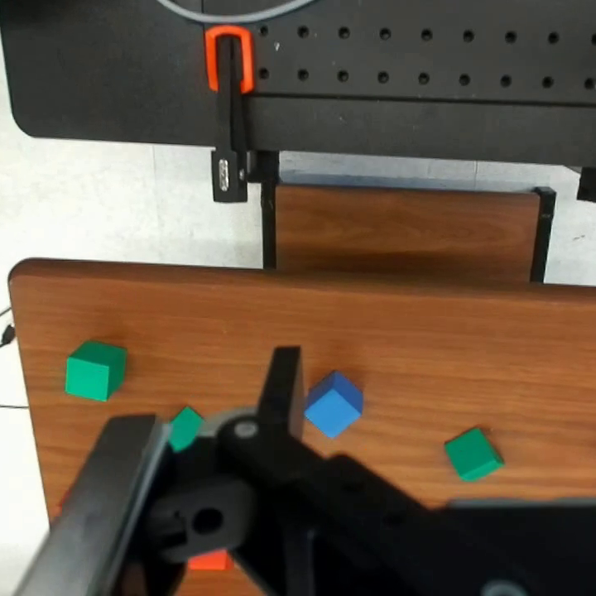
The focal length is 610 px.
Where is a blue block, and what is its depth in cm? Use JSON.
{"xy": [335, 396], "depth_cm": 41.6}
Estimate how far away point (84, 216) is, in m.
1.243
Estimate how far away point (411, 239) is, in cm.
109.6
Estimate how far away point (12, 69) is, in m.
0.417
